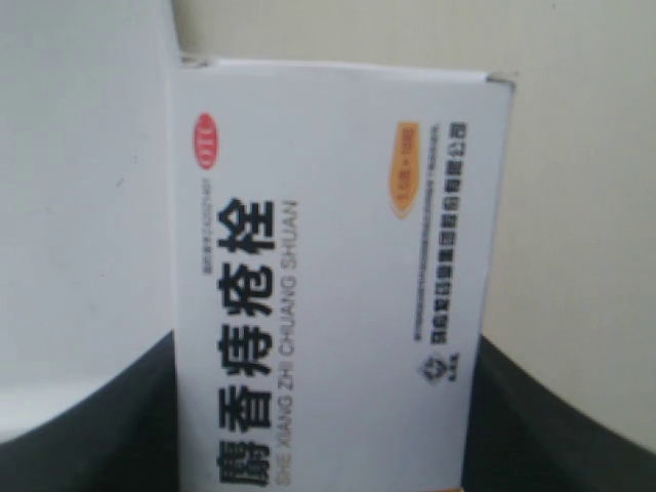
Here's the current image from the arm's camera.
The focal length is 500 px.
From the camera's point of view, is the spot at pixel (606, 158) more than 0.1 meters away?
Yes.
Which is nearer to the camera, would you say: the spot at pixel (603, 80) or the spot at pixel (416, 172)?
The spot at pixel (416, 172).
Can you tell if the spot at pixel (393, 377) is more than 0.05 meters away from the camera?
Yes.
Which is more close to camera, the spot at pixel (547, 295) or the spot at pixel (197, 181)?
The spot at pixel (197, 181).
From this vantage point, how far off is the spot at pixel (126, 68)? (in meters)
0.191 meters.
